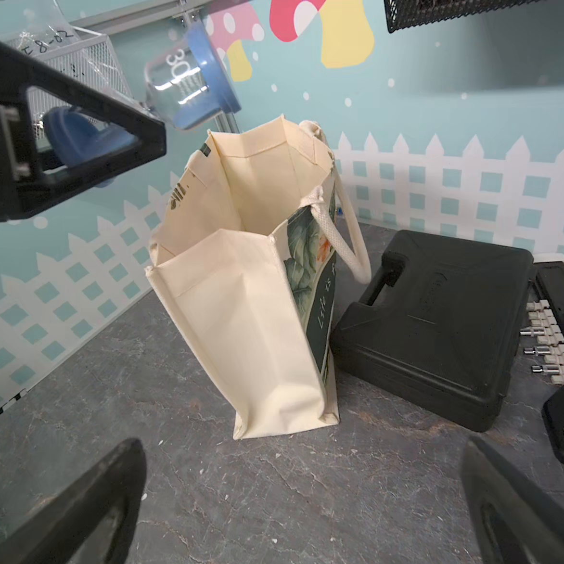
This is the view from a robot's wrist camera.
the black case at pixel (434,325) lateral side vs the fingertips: Right.
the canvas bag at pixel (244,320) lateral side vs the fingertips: Left.
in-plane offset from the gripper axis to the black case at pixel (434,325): 150 mm to the right; 125 mm down.
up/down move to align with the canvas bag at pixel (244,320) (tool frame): 84 mm down.
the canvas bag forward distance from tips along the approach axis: 199 mm.
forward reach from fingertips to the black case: 254 mm.
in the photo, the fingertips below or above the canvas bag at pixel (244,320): Below.
